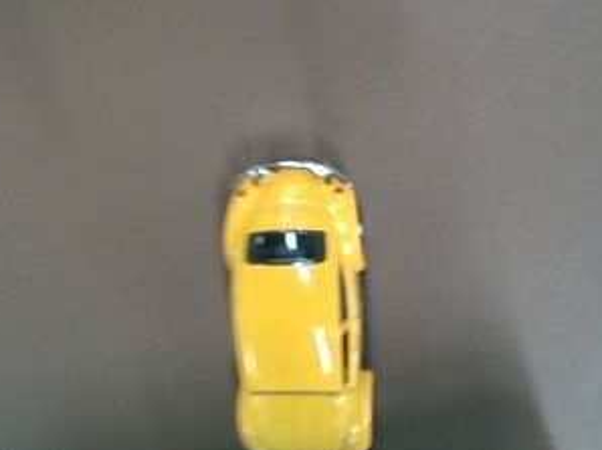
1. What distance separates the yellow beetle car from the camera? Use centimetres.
25.1 cm.
